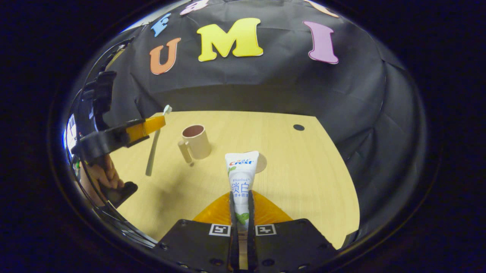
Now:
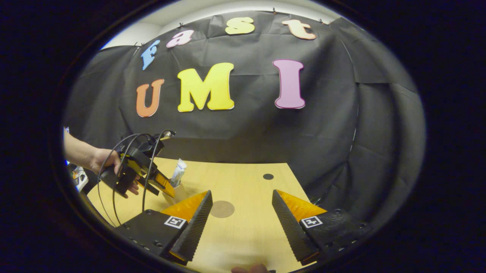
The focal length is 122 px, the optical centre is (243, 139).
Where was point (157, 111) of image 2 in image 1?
[174, 65]
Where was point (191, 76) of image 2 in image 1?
[212, 30]
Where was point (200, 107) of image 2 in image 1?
[224, 54]
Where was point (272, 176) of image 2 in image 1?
[302, 128]
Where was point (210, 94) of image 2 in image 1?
[235, 43]
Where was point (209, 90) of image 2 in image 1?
[234, 39]
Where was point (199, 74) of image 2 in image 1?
[221, 28]
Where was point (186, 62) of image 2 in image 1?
[206, 20]
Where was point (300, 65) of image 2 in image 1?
[331, 30]
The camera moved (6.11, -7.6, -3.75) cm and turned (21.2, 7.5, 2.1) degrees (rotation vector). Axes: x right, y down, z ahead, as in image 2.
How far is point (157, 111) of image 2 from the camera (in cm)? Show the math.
In image 1: (174, 65)
Lens distortion: too large to triangulate
Depth ≈ 61.6 cm
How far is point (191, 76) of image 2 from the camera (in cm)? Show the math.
In image 1: (212, 30)
Lens distortion: too large to triangulate
Depth ≈ 58.3 cm
